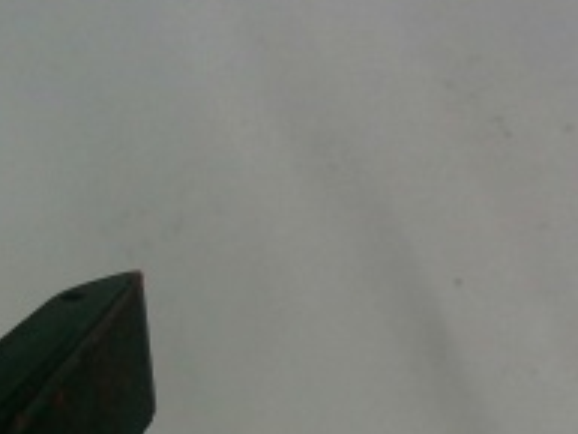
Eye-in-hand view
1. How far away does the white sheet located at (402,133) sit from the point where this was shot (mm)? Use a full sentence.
Along the camera's viewing axis, the white sheet located at (402,133) is 224 mm out.
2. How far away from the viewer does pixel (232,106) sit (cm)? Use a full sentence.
In camera coordinates, pixel (232,106) has a depth of 23.1 cm.
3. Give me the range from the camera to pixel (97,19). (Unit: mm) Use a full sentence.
Seen from the camera, pixel (97,19) lies at a depth of 236 mm.
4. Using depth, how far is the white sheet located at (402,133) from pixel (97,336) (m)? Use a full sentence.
The 3D distance between the white sheet located at (402,133) and pixel (97,336) comes to 0.164 m.
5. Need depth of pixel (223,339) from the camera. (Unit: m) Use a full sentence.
The camera sees pixel (223,339) at a depth of 0.232 m.
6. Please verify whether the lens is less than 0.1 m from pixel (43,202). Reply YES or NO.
NO
